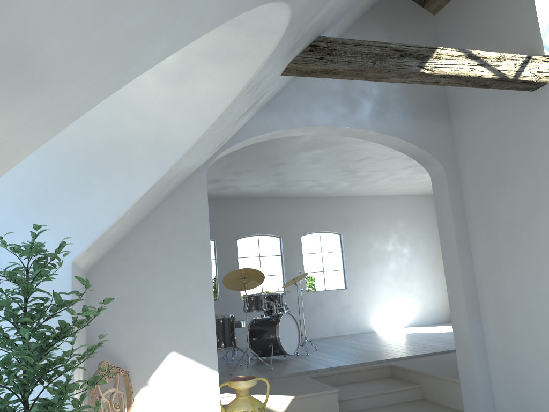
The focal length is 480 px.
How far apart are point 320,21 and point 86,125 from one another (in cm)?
149

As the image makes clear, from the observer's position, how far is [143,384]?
12.4 feet

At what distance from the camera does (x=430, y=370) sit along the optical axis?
5582 mm

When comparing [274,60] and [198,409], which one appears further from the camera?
[198,409]

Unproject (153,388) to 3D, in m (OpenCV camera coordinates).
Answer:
(-0.97, 1.46, 3.81)

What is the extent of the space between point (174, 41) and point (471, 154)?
444cm

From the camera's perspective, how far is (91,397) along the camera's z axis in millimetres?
3182

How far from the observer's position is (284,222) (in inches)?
391

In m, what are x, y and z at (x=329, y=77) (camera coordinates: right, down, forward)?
(0.42, -0.97, 3.59)

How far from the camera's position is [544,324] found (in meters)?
4.15

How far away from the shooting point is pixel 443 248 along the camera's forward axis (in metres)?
5.16

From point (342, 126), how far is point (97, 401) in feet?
11.4

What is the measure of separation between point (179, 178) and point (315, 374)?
11.4ft

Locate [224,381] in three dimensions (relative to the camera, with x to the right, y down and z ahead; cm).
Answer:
(-61, 214, 582)

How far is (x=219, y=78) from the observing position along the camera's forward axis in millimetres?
2538

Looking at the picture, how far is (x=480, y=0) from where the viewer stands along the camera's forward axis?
477 cm

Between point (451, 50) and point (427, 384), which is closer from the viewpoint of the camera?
point (451, 50)

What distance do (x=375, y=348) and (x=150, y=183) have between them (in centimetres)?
577

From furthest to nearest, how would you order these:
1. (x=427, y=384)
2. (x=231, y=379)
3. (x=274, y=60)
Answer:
(x=427, y=384)
(x=231, y=379)
(x=274, y=60)

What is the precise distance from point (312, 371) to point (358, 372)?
586mm

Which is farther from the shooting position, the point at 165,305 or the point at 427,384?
the point at 427,384

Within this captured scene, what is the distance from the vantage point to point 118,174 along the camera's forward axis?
9.10ft

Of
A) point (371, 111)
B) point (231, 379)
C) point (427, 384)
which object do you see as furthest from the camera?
point (427, 384)
